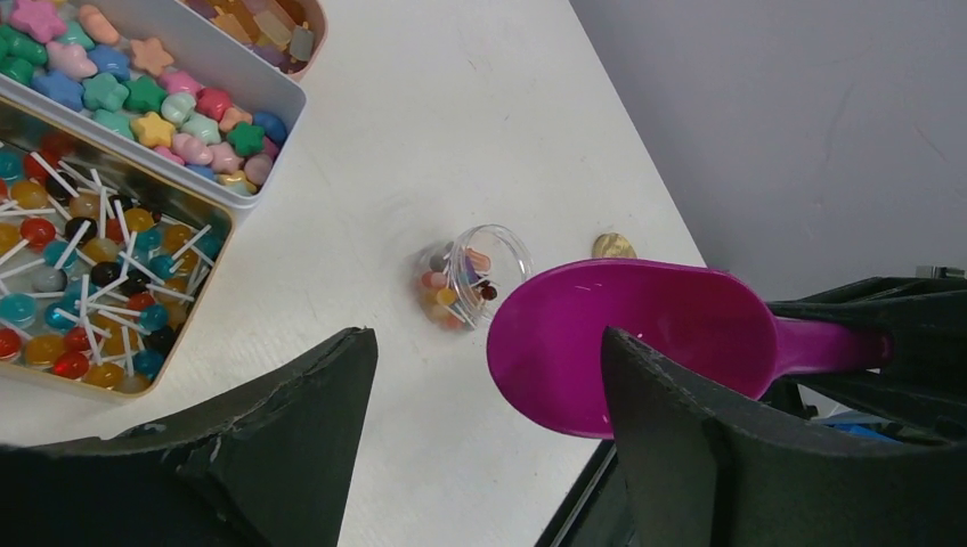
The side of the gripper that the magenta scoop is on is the right.
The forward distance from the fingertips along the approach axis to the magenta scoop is 0.9 inches.
